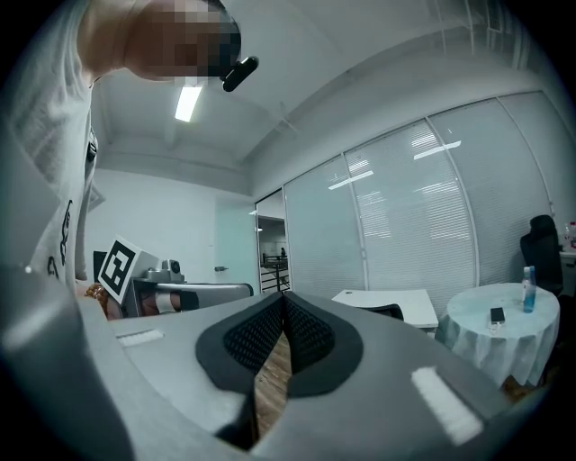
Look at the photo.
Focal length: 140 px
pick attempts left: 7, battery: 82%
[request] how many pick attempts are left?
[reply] 7 pick attempts left
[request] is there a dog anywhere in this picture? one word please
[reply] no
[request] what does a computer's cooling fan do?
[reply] it moves air through the computer to carry heat away from its parts.
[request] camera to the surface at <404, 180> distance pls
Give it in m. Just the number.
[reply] 1.17
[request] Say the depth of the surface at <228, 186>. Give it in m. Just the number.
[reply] 2.75
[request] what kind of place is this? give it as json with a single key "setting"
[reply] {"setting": "office"}
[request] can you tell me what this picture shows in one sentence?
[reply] it's a fisheye view from a gripper with black textured jaws in an office-like room, with a person leaning in on the left and a round table with a light cloth on the right.
